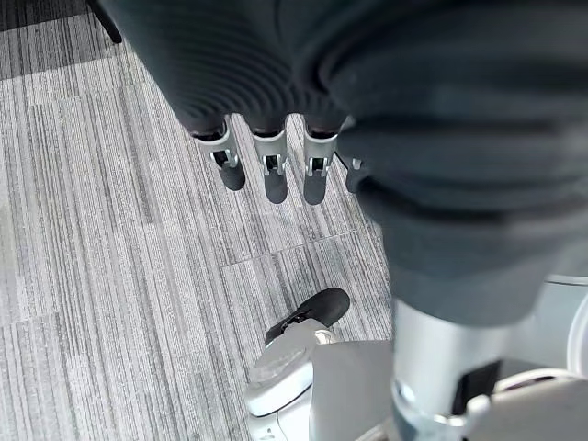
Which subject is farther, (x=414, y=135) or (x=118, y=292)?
(x=118, y=292)

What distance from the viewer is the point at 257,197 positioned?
1.957 ft

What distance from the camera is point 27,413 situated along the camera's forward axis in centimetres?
49.2

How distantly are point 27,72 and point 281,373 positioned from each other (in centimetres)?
82.4

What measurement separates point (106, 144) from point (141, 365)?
0.442 metres

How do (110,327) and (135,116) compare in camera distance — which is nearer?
(110,327)

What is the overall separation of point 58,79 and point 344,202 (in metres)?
0.667

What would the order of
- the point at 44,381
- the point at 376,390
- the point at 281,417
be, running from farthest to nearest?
the point at 44,381
the point at 281,417
the point at 376,390

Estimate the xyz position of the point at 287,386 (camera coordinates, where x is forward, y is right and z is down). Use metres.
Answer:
(0.251, -0.012, 0.130)

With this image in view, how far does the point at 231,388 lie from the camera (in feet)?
1.726

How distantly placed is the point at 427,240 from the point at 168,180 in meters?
0.615

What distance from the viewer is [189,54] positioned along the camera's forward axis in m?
0.065

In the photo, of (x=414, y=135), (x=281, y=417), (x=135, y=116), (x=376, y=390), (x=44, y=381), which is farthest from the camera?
(x=135, y=116)

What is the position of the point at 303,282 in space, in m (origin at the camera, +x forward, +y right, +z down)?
(0.571, 0.006, 0.091)

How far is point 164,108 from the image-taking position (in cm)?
62.1

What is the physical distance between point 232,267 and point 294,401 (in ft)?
1.156

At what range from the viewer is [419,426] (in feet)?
0.344

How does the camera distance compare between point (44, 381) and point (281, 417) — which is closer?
point (281, 417)

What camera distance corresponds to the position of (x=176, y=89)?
0.081m

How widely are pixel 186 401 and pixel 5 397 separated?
1.032 ft

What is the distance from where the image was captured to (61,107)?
60.5 centimetres

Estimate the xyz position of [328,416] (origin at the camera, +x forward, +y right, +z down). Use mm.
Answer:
(183, 18, 114)

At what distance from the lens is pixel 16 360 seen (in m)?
0.506
